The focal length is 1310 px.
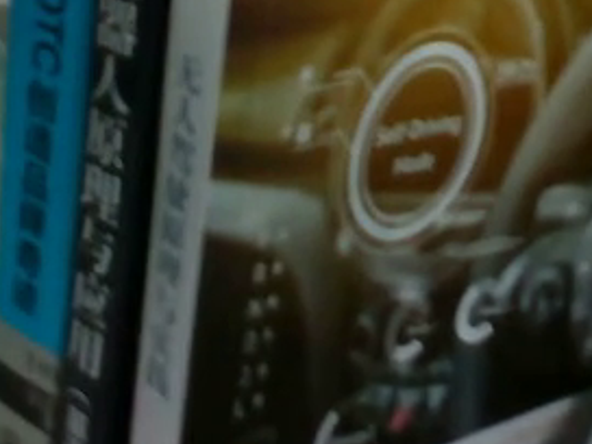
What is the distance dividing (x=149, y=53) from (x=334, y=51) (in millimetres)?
30

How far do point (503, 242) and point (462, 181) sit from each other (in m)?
0.025

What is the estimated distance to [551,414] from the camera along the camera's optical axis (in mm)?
306

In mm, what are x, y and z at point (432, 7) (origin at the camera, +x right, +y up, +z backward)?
(23, 36, -217)

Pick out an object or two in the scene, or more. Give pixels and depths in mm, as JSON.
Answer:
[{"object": "dark-spined book", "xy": [140, 96], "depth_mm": 198}]

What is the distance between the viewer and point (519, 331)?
0.281 m

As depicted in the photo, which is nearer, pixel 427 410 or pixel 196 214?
pixel 196 214

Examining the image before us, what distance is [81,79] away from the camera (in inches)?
8.20

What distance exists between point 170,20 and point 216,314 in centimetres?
4.9

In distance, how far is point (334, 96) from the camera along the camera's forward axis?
209 millimetres

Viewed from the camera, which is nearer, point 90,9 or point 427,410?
point 90,9

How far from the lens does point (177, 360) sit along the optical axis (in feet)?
0.702

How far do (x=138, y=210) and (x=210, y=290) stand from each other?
0.017 m

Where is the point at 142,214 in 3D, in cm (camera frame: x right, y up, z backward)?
(-2.4, 0.1, -20.7)

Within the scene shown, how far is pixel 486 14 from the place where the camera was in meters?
0.229

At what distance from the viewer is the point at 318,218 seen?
0.220m

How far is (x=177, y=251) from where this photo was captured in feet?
0.675
